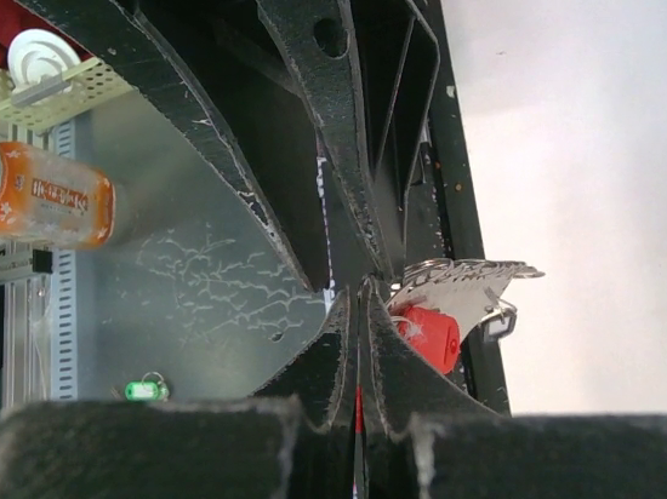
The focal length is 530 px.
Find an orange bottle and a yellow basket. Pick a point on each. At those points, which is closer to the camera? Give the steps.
Orange bottle: at (29, 196), depth ≈ 52.7 cm
Yellow basket: at (93, 81), depth ≈ 62.5 cm
Depths: 52.7 < 62.5
Closer to the camera: orange bottle
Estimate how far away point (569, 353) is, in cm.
45.7
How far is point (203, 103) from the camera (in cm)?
13.3
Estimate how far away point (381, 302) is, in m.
0.13
